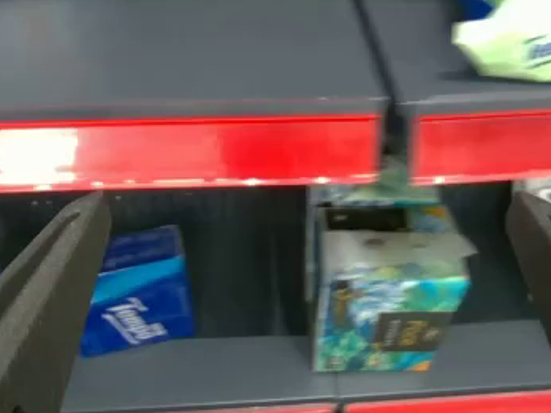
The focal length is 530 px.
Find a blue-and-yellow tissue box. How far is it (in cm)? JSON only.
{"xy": [396, 250], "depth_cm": 48.9}
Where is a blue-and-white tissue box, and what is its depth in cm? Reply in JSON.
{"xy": [138, 314], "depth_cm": 60.2}
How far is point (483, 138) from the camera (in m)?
0.30
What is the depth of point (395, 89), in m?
0.31
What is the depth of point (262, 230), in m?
0.76
